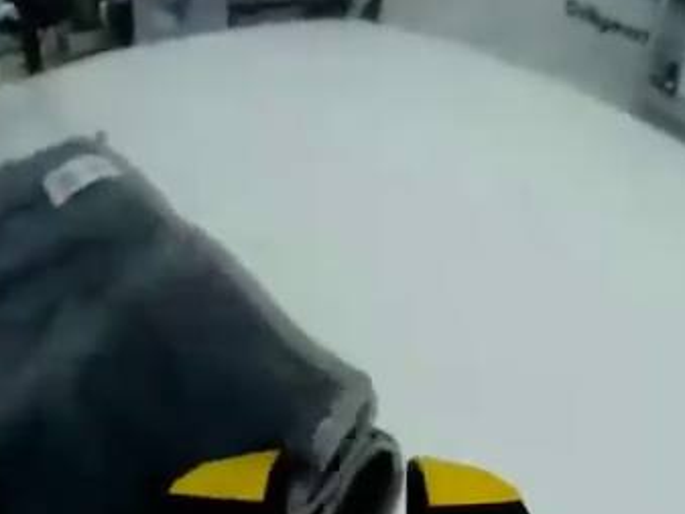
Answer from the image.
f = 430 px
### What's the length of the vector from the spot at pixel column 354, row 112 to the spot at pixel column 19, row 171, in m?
0.323 metres

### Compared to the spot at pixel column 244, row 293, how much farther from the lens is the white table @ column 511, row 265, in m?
0.093 metres

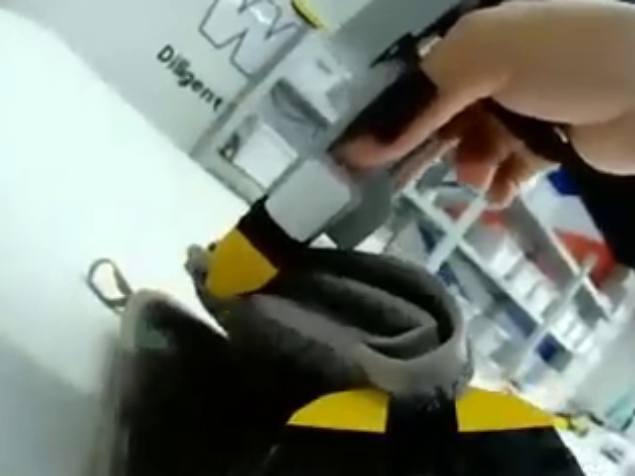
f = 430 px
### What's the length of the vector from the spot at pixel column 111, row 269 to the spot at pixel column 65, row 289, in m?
0.067 metres

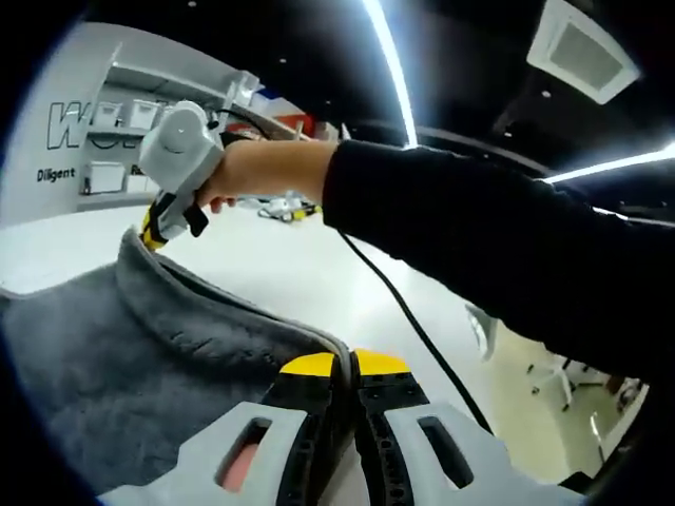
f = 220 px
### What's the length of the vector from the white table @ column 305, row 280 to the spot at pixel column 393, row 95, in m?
3.877 metres

